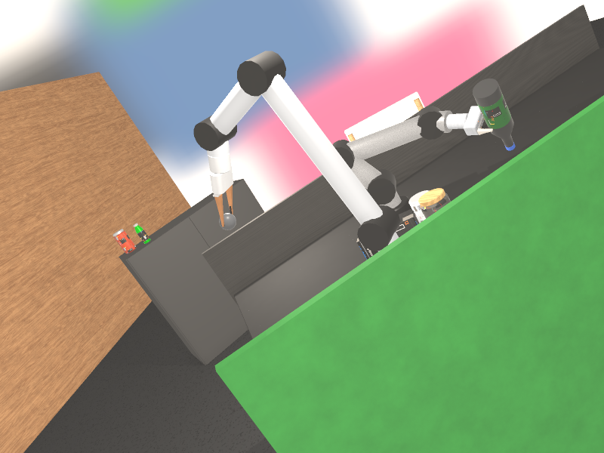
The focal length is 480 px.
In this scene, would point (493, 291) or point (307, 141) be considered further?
point (307, 141)

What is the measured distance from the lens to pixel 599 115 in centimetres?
81.8

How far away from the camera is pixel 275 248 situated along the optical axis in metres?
1.93

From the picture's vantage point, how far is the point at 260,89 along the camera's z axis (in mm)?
1183

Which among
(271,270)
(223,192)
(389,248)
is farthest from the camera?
(271,270)

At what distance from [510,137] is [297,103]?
0.81m

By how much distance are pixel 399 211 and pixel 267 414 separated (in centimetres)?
107.6

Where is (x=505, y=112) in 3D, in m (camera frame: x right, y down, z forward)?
(0.637, -0.356, 1.488)

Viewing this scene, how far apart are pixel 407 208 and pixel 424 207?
40.0cm

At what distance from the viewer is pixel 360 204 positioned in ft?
4.10

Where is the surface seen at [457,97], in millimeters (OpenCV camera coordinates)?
(669, -556, 2039)

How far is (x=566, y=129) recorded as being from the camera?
804 mm

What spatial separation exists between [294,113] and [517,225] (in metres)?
0.62

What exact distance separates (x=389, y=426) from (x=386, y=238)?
1.781ft

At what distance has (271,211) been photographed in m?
1.90

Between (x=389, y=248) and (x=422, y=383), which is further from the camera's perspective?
(x=422, y=383)

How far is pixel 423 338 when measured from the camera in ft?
2.61

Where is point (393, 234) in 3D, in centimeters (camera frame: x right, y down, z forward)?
(24.7, 2.1, 128.2)

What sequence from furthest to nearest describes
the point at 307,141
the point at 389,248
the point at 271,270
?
1. the point at 271,270
2. the point at 307,141
3. the point at 389,248

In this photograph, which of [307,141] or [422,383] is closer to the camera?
[422,383]

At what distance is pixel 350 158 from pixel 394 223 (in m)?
0.43

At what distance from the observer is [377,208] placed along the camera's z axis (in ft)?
4.16

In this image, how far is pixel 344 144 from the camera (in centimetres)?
166.8
